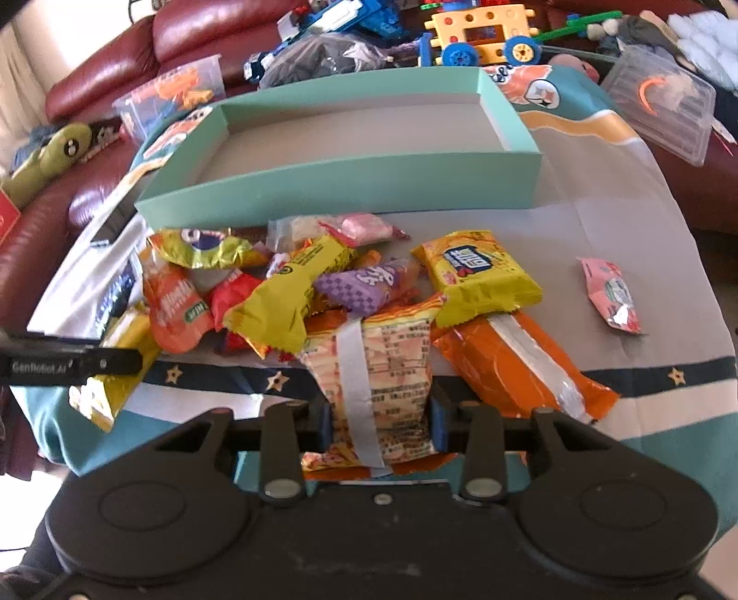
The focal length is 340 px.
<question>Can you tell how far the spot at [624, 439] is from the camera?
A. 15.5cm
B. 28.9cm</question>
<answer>A.</answer>
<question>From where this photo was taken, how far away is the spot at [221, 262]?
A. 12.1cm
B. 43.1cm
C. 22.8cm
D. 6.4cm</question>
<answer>C.</answer>
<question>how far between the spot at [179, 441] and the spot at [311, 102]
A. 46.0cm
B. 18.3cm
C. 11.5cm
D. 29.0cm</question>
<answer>A.</answer>
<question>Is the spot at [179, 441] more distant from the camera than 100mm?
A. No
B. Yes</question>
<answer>A.</answer>
